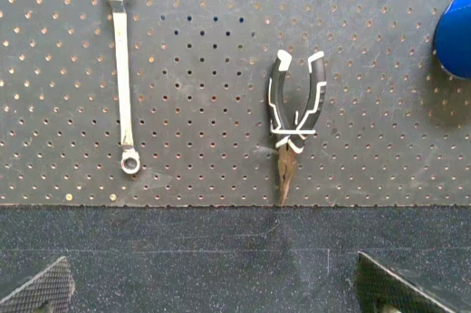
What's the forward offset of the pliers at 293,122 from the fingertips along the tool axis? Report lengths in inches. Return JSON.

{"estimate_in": 9.7}

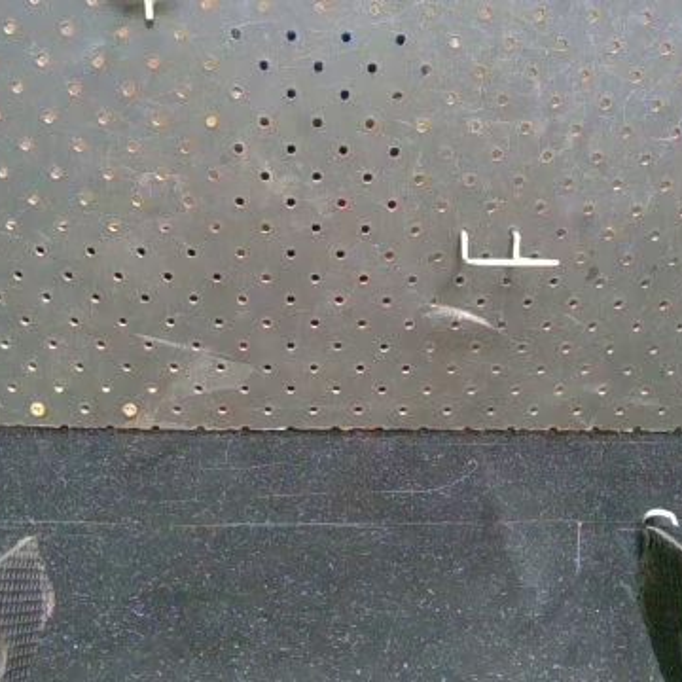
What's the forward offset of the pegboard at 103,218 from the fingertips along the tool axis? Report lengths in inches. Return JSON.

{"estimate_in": 9.0}

